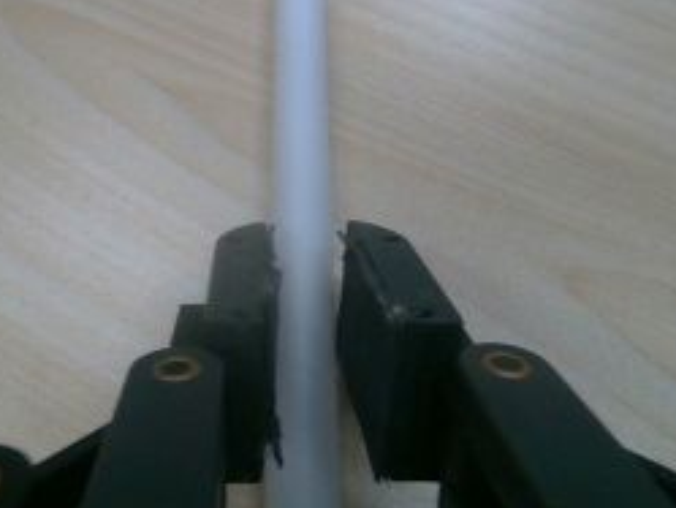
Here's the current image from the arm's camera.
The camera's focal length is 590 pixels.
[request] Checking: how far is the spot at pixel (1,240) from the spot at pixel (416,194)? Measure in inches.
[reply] Around 3.4 in, point to point.
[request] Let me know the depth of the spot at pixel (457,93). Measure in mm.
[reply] Somewhere near 140 mm.
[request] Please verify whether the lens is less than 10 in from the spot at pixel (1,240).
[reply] yes
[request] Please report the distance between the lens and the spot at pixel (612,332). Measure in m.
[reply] The camera is 0.122 m from the spot at pixel (612,332).
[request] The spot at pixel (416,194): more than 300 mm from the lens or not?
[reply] no
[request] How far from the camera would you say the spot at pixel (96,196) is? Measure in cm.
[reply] The spot at pixel (96,196) sits about 11.9 cm away.
